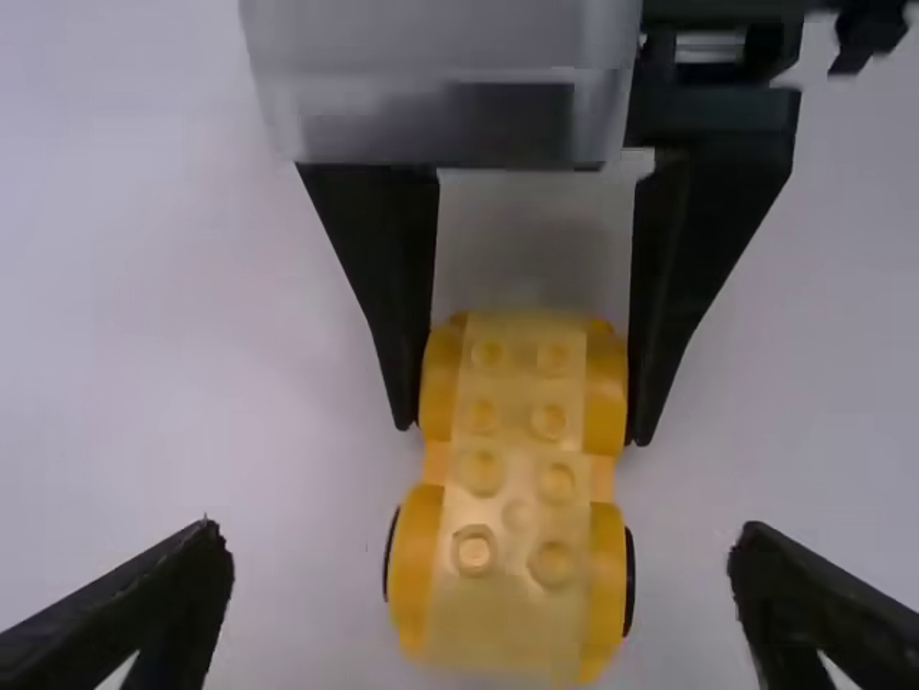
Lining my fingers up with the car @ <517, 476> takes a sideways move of 1.0cm to the right.
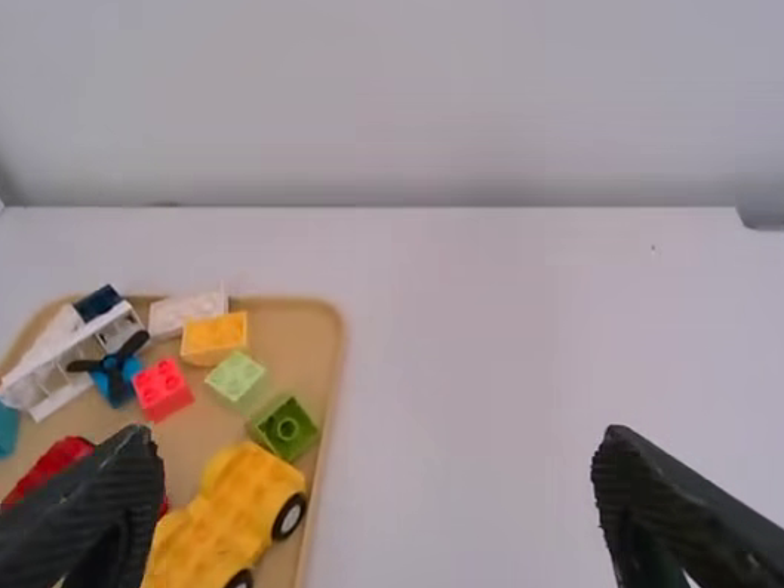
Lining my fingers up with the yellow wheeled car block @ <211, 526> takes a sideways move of 8.9cm to the left.
